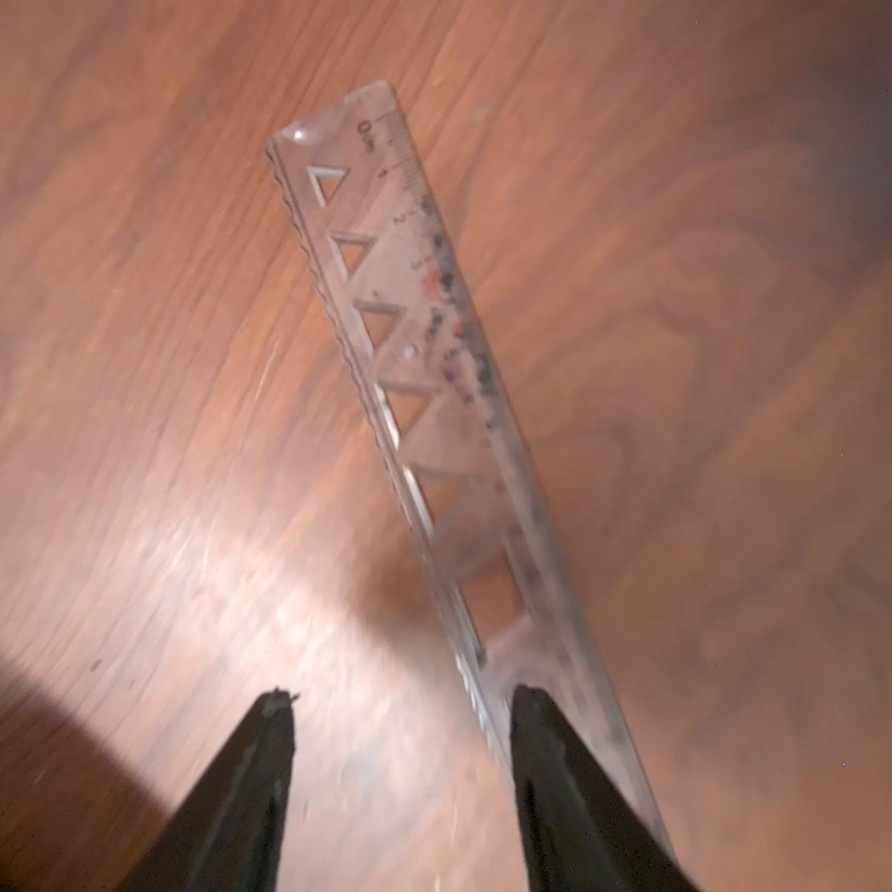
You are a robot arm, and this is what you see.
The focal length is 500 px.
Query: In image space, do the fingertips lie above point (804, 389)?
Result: No
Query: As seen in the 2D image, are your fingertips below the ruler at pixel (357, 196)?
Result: Yes
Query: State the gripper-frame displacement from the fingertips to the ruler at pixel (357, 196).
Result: Left 1.2 cm; up 8.3 cm; forward 5.5 cm
